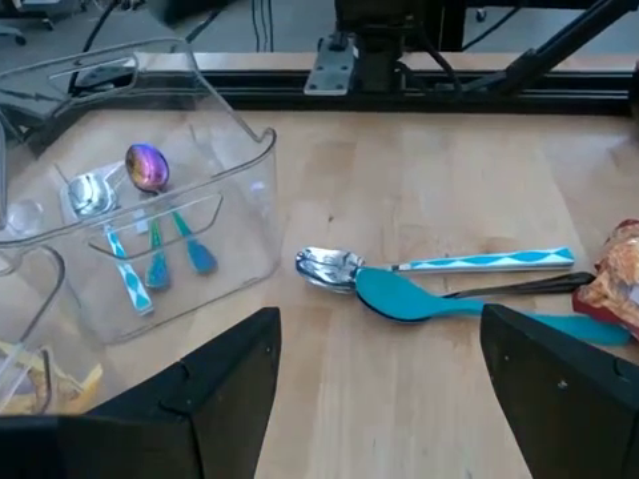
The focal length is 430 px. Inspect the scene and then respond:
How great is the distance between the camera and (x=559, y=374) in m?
0.07

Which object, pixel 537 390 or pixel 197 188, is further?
pixel 197 188

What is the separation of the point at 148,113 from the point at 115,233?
30.4 centimetres

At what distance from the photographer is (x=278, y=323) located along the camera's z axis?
0.10 metres

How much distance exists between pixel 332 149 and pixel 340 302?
0.20 m

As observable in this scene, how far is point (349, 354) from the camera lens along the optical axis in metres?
0.27

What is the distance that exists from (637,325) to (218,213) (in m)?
0.26

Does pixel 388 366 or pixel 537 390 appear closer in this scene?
pixel 537 390

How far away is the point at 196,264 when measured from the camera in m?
0.32

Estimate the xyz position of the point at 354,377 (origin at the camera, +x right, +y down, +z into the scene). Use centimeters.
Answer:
(2.1, 8.3, 25.7)

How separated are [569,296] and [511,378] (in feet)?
0.78

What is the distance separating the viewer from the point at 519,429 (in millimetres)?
86

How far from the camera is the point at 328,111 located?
49.9 cm

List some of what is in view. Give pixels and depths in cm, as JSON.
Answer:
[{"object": "spoons", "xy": [483, 262], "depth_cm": 30.3}]

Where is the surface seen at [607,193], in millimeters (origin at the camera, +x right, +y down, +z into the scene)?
(249, -40, 359)

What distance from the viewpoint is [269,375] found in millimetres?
94

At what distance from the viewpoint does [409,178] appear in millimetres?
394

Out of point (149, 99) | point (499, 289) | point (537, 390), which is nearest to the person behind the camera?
point (537, 390)
